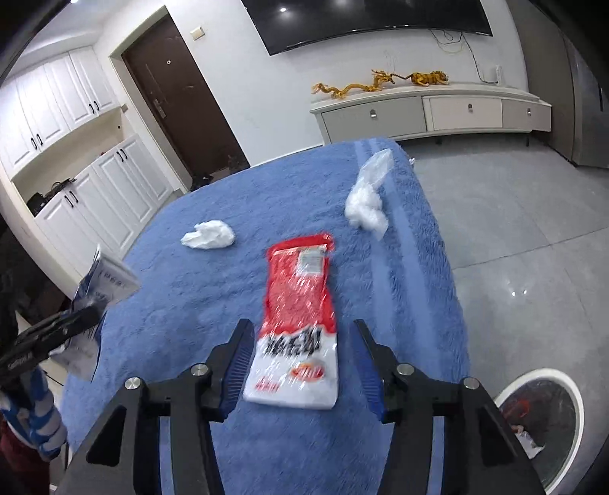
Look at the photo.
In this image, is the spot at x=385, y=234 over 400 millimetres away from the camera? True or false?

False

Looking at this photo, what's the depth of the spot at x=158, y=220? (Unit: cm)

Roughly 49.5 centimetres from the viewpoint.

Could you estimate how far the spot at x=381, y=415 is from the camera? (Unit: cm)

Close to 6.1 centimetres.

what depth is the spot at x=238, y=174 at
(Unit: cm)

Roughly 45.6 centimetres.

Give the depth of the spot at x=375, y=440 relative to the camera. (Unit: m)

Roughly 0.099 metres.

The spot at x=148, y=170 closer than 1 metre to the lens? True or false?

False

